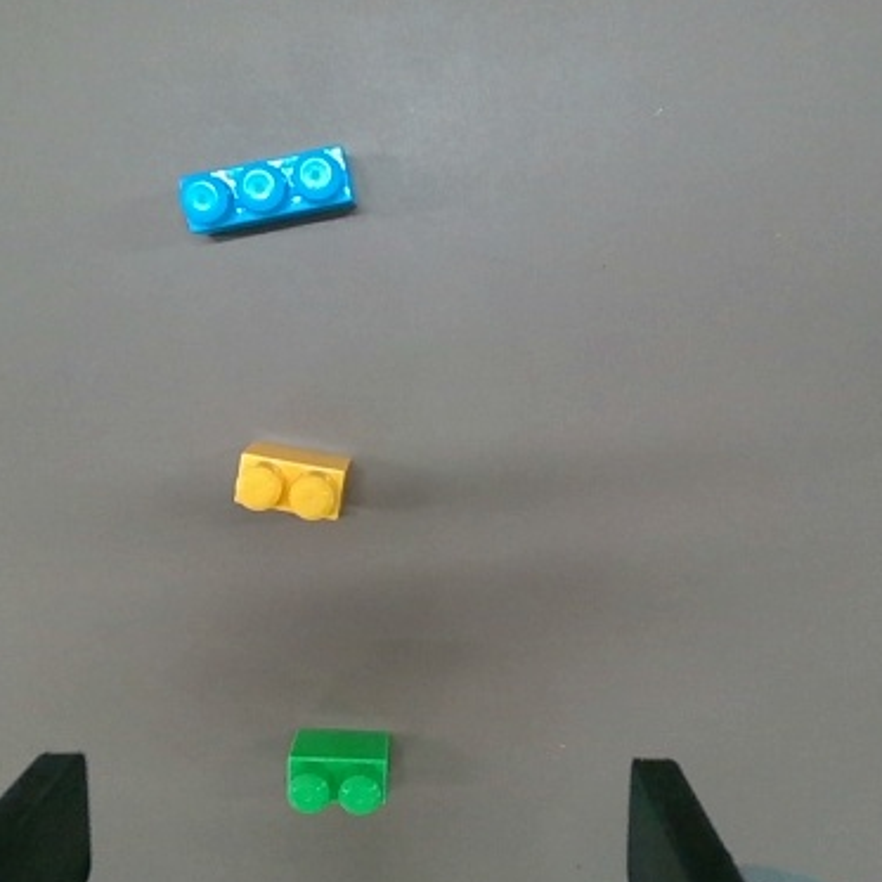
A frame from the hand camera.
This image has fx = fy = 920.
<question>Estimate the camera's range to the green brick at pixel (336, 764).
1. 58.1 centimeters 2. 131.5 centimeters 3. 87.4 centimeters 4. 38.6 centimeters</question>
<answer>1</answer>
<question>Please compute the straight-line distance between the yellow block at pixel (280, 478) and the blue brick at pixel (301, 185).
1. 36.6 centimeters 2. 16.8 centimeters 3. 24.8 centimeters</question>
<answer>2</answer>
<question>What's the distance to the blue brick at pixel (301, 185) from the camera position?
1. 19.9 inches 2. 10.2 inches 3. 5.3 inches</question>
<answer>1</answer>
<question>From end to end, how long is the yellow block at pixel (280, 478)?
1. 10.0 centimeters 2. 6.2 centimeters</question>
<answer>2</answer>
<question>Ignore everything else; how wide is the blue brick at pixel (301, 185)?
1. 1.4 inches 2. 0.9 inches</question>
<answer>1</answer>
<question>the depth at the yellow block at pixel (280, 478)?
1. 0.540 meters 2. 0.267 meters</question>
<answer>1</answer>
